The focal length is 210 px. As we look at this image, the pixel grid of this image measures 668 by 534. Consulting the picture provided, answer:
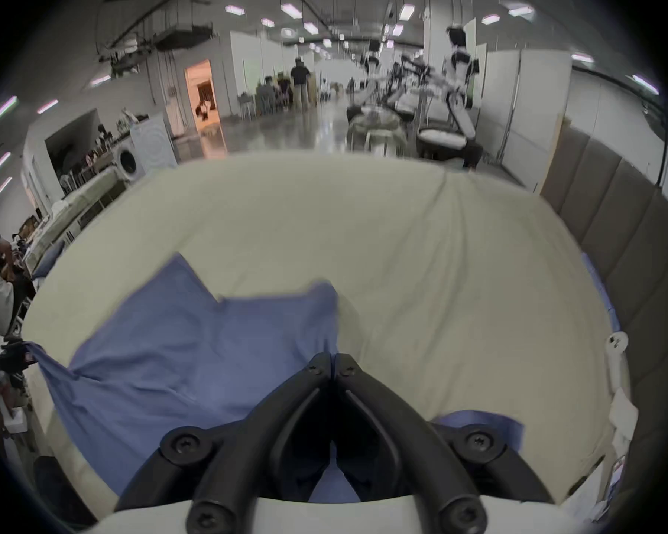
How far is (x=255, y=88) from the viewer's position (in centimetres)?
480.6

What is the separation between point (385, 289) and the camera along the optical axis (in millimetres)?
300

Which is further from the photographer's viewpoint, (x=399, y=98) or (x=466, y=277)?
(x=399, y=98)

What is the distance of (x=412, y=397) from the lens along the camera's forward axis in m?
0.198

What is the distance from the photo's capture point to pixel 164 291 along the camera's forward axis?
28.7 cm

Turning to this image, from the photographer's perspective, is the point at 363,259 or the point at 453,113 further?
the point at 453,113

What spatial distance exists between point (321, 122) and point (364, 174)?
13.840 ft

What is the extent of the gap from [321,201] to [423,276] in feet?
0.912

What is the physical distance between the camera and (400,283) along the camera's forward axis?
307 mm

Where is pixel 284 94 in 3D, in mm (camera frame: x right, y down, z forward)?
(-1542, -5465, 5107)

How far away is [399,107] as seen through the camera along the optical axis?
11.534 ft

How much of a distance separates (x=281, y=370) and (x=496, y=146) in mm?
3696

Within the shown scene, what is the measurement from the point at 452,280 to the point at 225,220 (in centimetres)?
46.3

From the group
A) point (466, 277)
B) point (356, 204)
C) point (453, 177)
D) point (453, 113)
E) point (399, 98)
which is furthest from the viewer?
point (399, 98)

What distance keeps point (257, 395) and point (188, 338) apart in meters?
0.134

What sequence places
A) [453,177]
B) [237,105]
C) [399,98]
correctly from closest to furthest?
[453,177], [399,98], [237,105]

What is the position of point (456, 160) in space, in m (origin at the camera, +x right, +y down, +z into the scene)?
(1.261, -1.090, 1.760)

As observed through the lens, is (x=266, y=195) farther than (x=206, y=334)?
Yes

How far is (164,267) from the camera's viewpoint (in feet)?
1.069

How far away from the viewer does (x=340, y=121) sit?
378.5 centimetres

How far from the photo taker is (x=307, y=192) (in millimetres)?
494

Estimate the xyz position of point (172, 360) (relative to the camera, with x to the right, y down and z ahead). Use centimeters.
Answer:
(-21.7, 12.7, 21.3)

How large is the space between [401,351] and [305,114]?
623.5 centimetres
